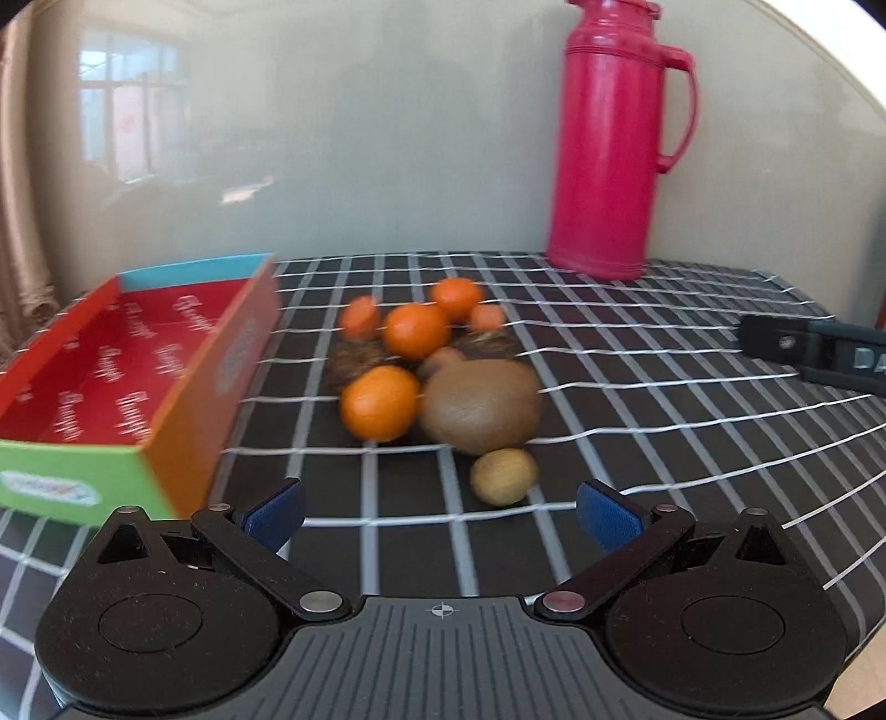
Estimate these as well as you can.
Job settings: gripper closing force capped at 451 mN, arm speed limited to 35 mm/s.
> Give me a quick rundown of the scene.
A group of orange and brown round items, mostly fruit-like, sits mid-table on a dark surface with a white grid pattern. An open multicoloured box is on the left and a tall pink flask stands at the back against a shiny pale wall. The gripper's two dark fingers are in the foreground, and a black object pokes in from the right.
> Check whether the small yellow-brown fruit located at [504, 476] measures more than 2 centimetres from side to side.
yes
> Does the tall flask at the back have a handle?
Yes, on its right side.
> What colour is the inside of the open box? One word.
Red
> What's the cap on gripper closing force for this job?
451 mN
